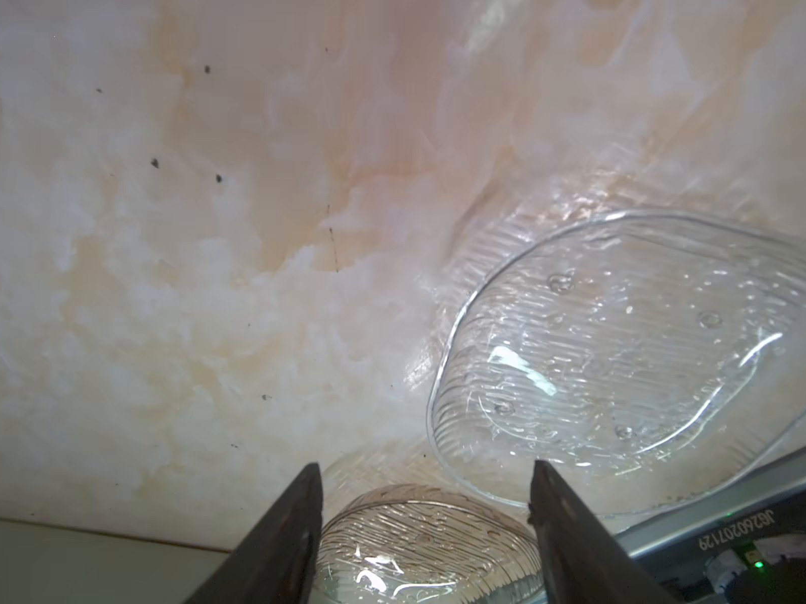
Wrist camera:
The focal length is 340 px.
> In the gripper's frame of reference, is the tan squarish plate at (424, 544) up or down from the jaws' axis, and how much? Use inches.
down by 6.1 inches
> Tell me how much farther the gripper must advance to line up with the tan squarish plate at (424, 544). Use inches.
2.8 inches
